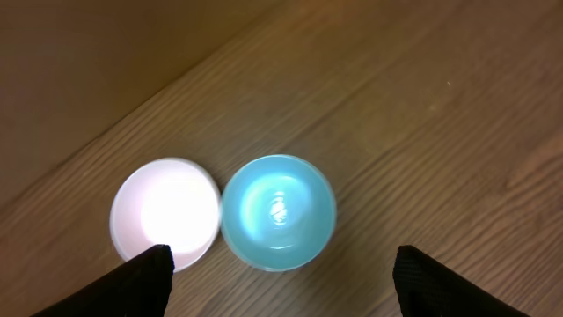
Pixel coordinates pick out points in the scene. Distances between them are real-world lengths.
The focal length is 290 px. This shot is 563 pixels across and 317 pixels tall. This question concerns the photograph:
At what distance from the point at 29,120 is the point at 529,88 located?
58.5 centimetres

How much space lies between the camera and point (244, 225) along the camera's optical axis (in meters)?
0.334

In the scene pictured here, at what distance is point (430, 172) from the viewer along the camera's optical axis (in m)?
0.346

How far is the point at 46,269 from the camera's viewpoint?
34.4 cm

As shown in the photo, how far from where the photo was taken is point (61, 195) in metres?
0.363

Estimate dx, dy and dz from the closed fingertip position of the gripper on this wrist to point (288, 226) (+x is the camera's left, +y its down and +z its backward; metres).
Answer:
(-0.012, 0.047, -0.244)

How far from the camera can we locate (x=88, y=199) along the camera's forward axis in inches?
14.18

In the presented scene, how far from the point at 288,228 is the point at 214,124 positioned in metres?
0.162

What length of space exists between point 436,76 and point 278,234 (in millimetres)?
289

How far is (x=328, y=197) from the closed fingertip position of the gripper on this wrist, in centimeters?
24.0

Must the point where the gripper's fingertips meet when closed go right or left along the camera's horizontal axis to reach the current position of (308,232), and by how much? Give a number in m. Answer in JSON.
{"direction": "right", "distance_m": 0.034}

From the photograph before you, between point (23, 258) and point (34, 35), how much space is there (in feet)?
0.910

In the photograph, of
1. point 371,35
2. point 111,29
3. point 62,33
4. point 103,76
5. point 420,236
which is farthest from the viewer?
point 371,35

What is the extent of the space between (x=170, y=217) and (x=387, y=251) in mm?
261

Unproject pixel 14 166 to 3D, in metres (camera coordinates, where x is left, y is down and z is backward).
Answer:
(0.306, 0.011, -0.327)

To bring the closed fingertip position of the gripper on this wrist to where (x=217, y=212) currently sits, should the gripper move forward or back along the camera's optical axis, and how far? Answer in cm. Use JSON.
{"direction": "forward", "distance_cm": 21.8}

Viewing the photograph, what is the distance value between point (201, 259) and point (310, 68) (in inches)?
11.02

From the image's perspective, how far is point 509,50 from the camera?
37.4 cm

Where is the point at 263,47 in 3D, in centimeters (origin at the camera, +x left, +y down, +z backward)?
(2.1, -15.1, -39.3)

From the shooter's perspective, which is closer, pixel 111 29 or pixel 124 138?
pixel 111 29

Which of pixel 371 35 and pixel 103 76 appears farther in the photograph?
pixel 371 35

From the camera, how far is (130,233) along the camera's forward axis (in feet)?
1.028

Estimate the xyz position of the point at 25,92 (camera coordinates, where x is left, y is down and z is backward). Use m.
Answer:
(0.238, -0.061, -0.266)

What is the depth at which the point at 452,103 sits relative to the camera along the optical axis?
1.191 ft

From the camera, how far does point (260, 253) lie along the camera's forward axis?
1.061 feet

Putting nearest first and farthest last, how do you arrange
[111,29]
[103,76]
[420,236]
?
[111,29] < [103,76] < [420,236]

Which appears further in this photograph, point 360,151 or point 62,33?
point 360,151
